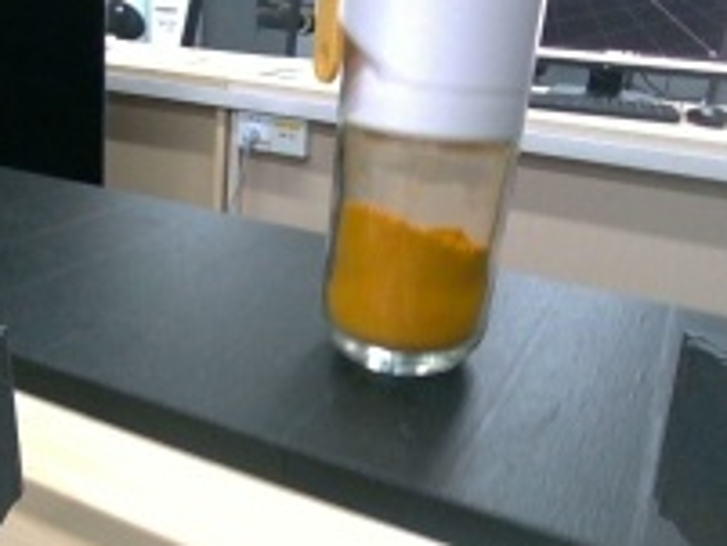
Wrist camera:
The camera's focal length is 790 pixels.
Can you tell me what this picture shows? A clear glass container with a white upper part and orange-yellow powder inside stands on a dark surface, with desks and computer equipment behind it.
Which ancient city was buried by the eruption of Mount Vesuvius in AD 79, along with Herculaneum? Pompeii was buried by that eruption.
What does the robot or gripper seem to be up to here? It seems to be approaching a container on a dark surface, perhaps to pick it up.
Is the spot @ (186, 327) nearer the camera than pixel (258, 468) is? no
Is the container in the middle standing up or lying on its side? Standing upright
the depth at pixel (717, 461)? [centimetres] Approximately 9.7cm.
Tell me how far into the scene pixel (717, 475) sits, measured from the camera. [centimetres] About 9.7cm from the camera.
